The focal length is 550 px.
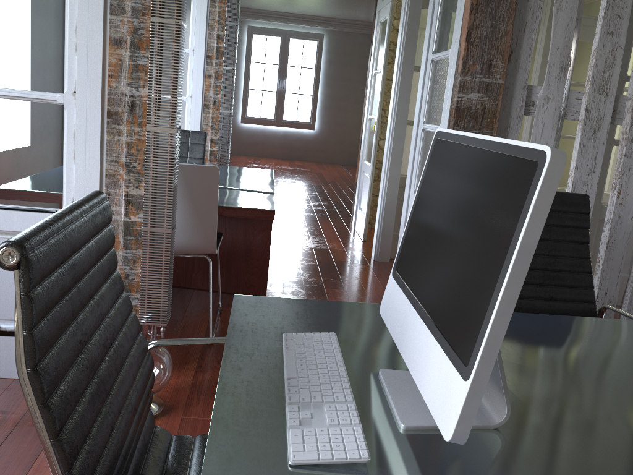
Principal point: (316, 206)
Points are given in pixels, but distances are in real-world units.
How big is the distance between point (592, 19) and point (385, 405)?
14.8 ft

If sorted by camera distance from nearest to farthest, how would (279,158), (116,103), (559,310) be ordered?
(559,310), (116,103), (279,158)

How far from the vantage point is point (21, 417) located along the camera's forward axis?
2.03m

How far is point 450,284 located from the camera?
2.83 feet

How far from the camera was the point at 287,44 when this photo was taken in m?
11.3

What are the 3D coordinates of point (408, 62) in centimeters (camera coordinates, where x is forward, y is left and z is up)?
(429, -72, 113)

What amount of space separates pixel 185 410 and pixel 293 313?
110 centimetres

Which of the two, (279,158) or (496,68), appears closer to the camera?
(496,68)

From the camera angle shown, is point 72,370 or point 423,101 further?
point 423,101

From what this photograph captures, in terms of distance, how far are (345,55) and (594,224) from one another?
8.44m

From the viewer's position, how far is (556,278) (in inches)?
74.1

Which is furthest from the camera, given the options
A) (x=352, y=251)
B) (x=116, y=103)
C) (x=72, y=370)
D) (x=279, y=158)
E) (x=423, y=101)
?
(x=279, y=158)

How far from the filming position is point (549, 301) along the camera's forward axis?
6.14ft

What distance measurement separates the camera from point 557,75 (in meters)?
2.15

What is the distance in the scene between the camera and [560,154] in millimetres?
675

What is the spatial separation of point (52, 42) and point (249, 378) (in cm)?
165

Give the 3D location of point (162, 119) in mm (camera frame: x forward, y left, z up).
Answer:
(2098, 591, 334)

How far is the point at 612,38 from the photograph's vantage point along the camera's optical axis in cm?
214

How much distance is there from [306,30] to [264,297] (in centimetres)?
1070

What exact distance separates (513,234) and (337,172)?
31.8 feet

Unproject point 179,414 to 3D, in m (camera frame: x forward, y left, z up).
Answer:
(2.14, 0.54, -0.81)

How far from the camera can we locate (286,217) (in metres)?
5.96
